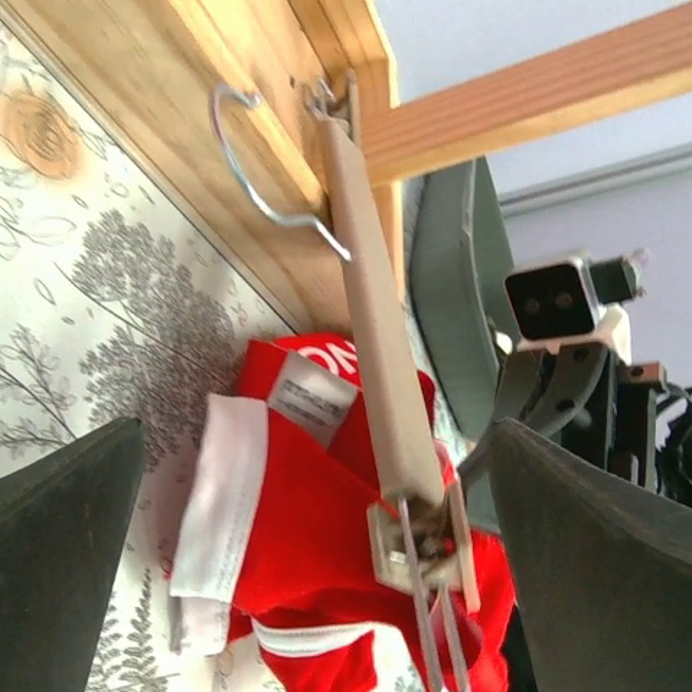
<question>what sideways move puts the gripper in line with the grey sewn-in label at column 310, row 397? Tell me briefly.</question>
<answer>Roughly 0.3 centimetres to the left for the grey sewn-in label at column 310, row 397.</answer>
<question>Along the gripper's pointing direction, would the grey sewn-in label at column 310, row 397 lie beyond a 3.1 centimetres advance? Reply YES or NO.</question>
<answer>YES</answer>
